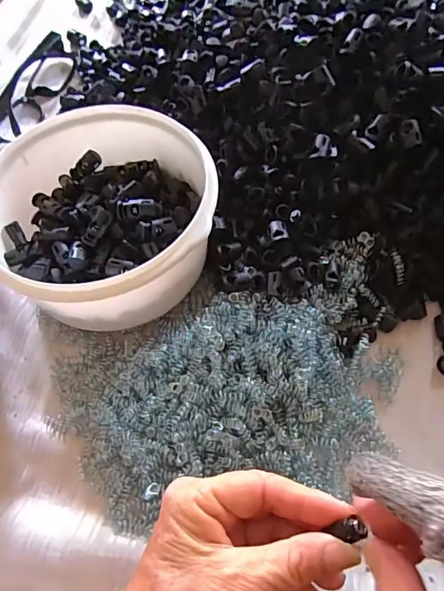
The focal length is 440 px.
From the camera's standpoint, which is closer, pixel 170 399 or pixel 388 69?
pixel 170 399

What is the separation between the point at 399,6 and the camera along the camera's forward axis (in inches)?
13.77

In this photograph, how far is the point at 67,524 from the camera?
26.7 cm

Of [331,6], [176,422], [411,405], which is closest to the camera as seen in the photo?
[176,422]

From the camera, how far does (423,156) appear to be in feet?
1.090

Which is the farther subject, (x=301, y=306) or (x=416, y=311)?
(x=416, y=311)

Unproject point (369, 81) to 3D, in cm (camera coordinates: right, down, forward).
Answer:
(10.5, -15.1, 34.3)

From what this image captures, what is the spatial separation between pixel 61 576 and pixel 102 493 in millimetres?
53

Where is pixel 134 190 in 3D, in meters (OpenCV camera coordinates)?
(-0.065, -0.074, 0.330)

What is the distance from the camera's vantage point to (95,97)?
42.6 centimetres

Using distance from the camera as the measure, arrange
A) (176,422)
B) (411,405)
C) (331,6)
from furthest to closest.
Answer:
(331,6) > (411,405) > (176,422)

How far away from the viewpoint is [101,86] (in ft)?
1.406

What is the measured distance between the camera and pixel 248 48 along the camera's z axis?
367 millimetres

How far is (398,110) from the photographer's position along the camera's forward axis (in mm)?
333

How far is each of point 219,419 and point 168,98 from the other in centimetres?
26.9

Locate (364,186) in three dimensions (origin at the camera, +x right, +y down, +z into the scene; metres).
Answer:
(0.101, -0.075, 0.335)

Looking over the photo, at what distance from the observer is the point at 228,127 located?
1.187 ft

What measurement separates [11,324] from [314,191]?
0.821 feet

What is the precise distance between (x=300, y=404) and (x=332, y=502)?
0.097 metres

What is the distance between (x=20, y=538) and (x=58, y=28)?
504 mm

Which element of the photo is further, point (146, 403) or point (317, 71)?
point (317, 71)

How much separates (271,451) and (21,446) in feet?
0.566

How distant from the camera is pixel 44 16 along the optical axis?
51.5 cm
